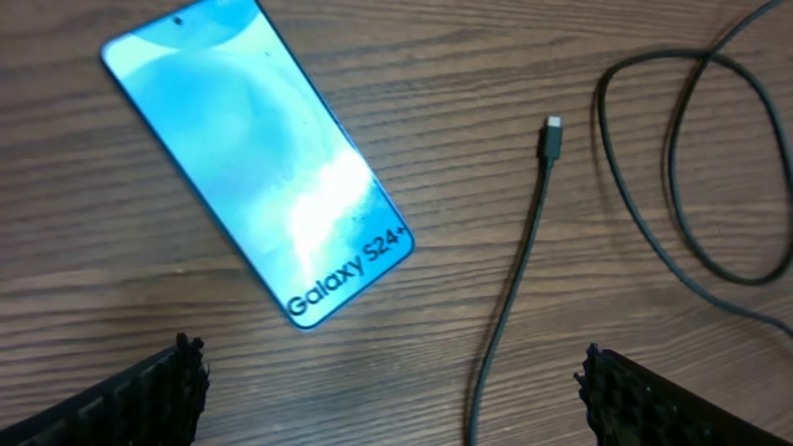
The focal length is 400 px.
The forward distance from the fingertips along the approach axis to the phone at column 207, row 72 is 12.5cm.
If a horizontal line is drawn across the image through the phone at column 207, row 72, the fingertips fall below it.
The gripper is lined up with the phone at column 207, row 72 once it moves 8.7cm left and 5.4cm up.
